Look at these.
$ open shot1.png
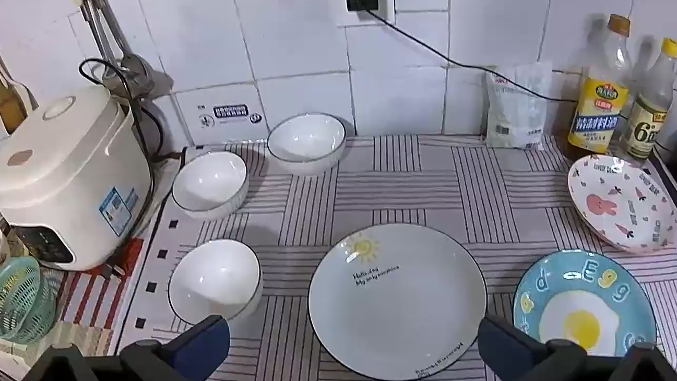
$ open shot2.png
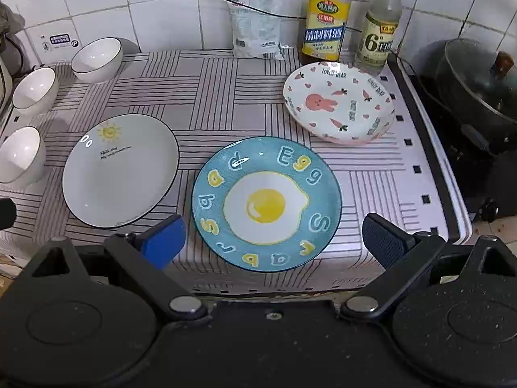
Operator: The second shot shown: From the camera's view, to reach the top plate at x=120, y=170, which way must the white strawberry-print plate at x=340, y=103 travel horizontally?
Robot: Left.
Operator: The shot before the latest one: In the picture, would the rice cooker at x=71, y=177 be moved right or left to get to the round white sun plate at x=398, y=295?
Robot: Right.
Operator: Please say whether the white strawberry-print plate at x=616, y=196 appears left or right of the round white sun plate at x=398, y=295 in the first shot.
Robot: Right.
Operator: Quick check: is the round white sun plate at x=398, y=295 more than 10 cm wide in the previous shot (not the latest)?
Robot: Yep.
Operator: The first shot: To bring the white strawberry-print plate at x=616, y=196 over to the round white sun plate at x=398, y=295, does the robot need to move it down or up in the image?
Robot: Down.
